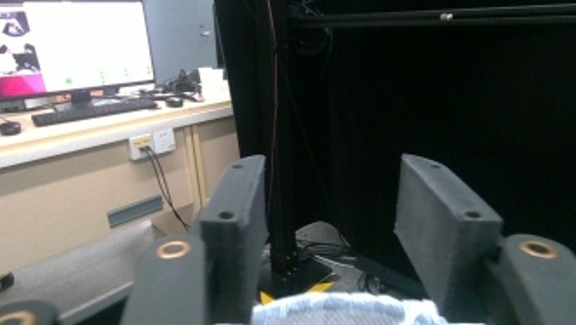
The nearer to the camera, of the surface at (350, 13) and the surface at (289, 129), is the surface at (350, 13).
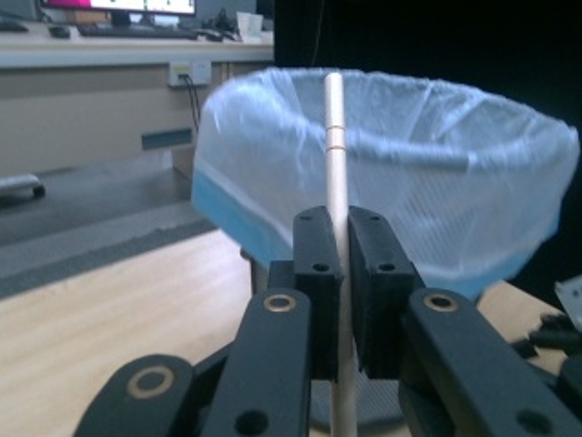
The nearer to the camera, of the surface at (435, 51) and the surface at (581, 126), is the surface at (581, 126).
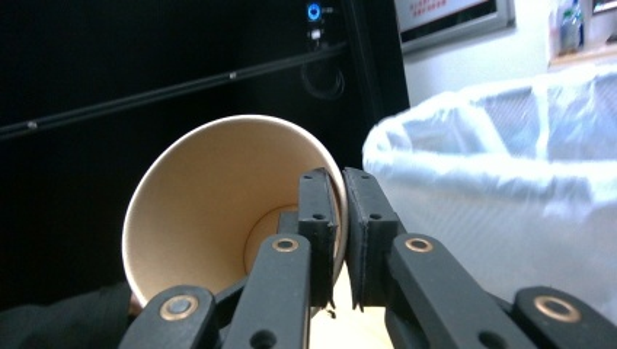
The nearer to the camera, of the surface at (373, 96) and the surface at (572, 102), is the surface at (572, 102).
